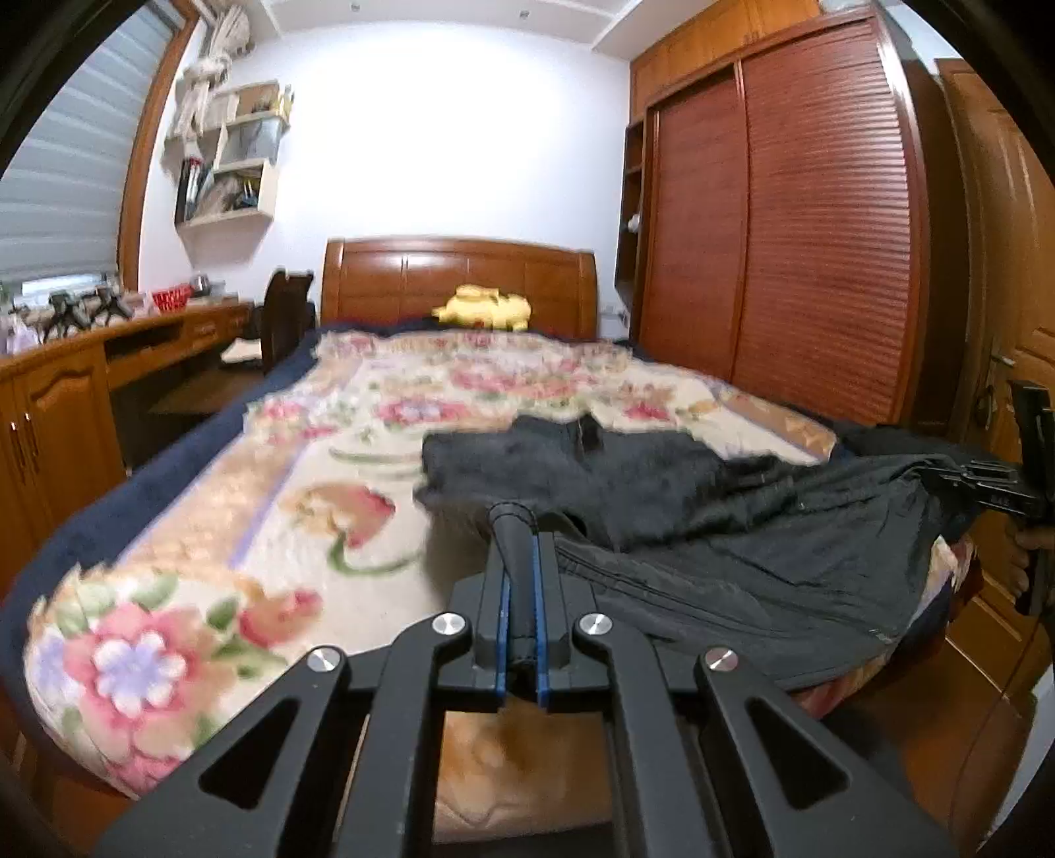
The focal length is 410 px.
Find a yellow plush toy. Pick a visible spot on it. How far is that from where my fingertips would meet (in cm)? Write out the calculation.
Where the fingertips would meet: at (524, 544), depth: about 13.1 cm
Yellow plush toy: at (484, 306), depth: about 180.5 cm
Ahead = object depth - fingertip depth = 180.5 - 13.1 = 167.4 cm
Right of the fingertips: about -18.4 cm
Down from the fingertips: about -64.6 cm
Total distance = sqrt(ahead^2 + right^2 + down^2) = sqrt(167.4^2 + (-18.4)^2 + (-64.6)^2) = 180.4 cm
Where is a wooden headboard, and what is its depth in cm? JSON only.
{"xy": [461, 278], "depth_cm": 193.1}
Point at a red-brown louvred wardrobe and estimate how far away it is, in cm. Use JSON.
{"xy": [791, 243], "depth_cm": 95.5}
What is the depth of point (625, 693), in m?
0.061
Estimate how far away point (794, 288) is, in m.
0.980
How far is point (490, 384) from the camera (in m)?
1.146
